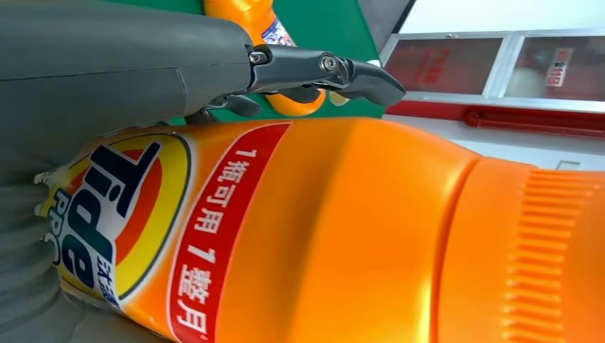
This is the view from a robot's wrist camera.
[INFO] sensor-to-spot at 271,28 distance: 437 millimetres
